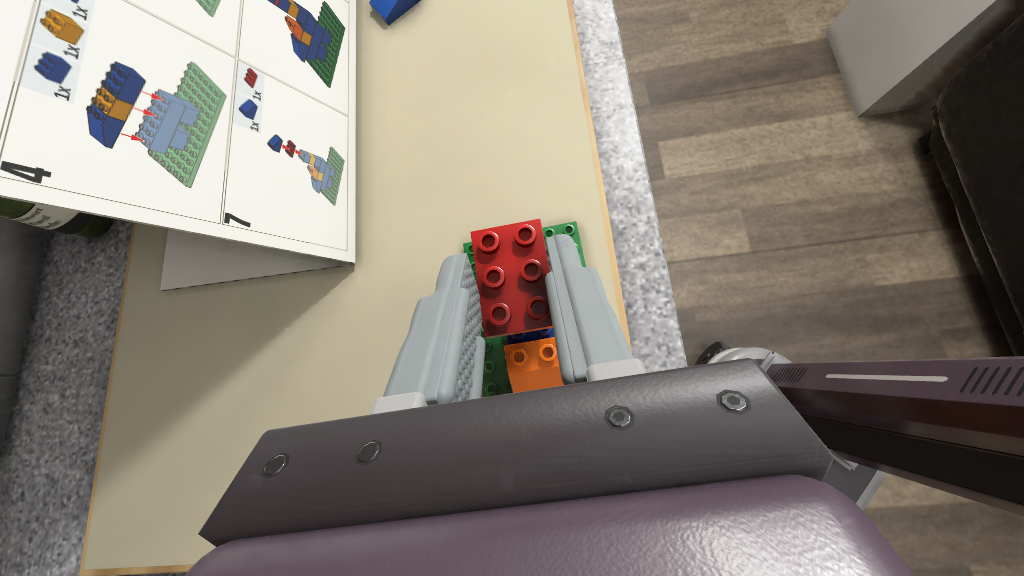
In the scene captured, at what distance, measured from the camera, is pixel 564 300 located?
0.106 metres

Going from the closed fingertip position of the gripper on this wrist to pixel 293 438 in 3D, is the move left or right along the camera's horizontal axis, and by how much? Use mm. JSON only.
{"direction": "left", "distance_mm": 42}

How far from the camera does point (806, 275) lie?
1137 millimetres

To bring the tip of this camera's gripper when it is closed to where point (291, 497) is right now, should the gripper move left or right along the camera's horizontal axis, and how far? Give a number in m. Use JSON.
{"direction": "left", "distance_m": 0.036}

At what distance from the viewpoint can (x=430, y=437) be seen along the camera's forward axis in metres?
0.063

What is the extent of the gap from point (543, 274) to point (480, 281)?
0.089ft

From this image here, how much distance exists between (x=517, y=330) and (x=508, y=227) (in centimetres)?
4.6

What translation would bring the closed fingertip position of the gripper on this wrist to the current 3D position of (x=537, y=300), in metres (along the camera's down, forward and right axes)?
(0.011, -0.006, 0.010)

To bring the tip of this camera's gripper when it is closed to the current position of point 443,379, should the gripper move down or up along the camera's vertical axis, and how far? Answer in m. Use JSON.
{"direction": "down", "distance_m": 0.029}

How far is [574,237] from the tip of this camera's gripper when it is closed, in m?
0.152

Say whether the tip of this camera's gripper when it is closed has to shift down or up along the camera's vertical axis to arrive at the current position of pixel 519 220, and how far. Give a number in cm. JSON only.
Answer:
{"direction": "up", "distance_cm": 5.1}

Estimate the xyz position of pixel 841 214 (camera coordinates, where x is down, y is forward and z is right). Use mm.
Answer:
(-236, 1163, 1057)

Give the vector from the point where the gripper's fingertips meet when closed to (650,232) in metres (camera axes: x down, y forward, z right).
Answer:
(-0.041, 0.151, 0.116)

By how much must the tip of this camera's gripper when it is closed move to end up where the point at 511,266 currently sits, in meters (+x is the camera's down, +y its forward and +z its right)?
(-0.003, 0.002, 0.000)

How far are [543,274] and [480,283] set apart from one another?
2.7cm

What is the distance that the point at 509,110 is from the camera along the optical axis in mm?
333

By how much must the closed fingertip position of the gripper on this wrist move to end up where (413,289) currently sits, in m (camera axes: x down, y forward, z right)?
(0.007, 0.154, -0.084)

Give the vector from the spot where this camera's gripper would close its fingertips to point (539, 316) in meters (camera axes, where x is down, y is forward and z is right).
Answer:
(0.017, -0.008, 0.011)

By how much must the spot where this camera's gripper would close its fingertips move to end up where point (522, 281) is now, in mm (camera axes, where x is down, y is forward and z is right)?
(3, 0, 4)

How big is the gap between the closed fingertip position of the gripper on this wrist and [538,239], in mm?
19
